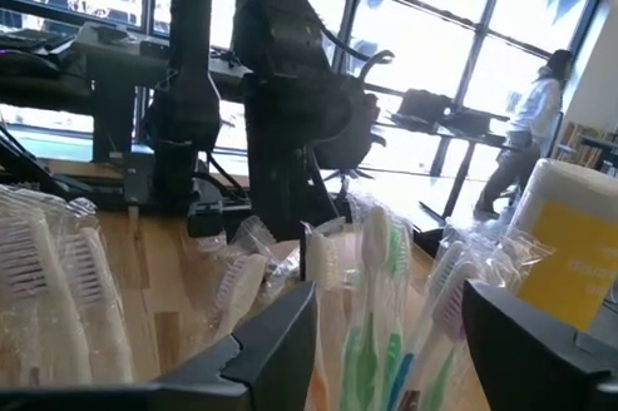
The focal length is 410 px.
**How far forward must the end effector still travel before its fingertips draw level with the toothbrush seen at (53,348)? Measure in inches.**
0.8 inches

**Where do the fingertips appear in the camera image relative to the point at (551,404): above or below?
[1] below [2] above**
[2]

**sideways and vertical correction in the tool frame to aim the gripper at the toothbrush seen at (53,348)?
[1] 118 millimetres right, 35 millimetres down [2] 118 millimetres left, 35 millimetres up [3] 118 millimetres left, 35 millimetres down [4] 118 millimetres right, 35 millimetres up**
[3]

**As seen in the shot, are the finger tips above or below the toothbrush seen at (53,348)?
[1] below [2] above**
[2]

